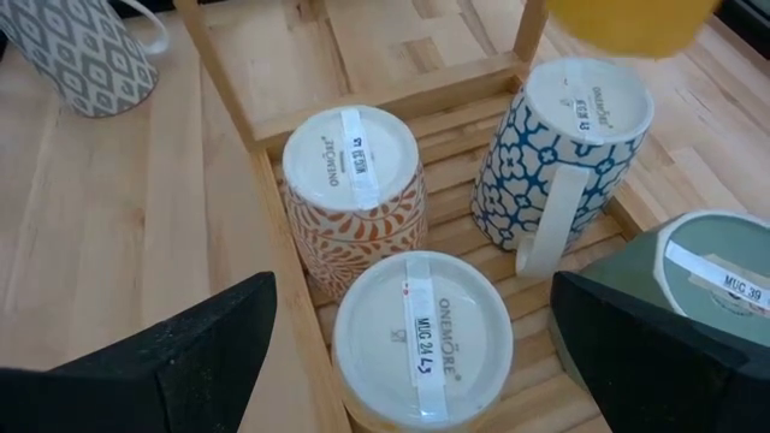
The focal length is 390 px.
### To get to the orange-patterned mug at (354, 191), must the blue-patterned mug at (568, 138) move right or left in the picture?
Options: right | left
left

### I need to know whether the blue-patterned mug at (568, 138) is too wide for fingers that open to 57 mm. Is it?
Options: Yes | No
Yes

